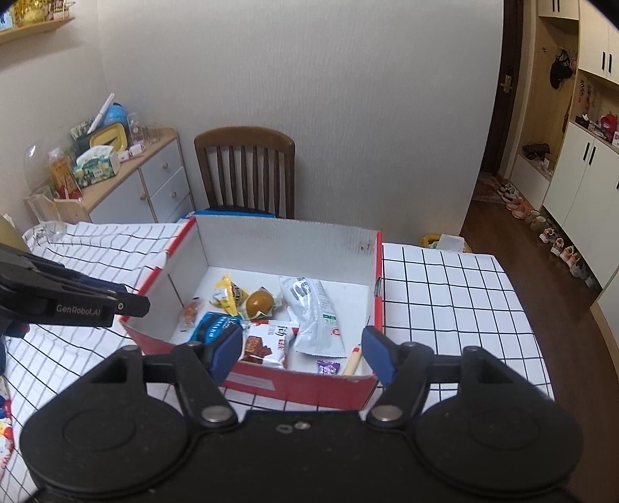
Between point 346,135 and point 396,246, the one closer to the camera is point 396,246.
Between point 203,84 and point 412,52, the one closer to the camera is point 412,52.
In camera coordinates, point 117,163 has a depth of 78 cm.
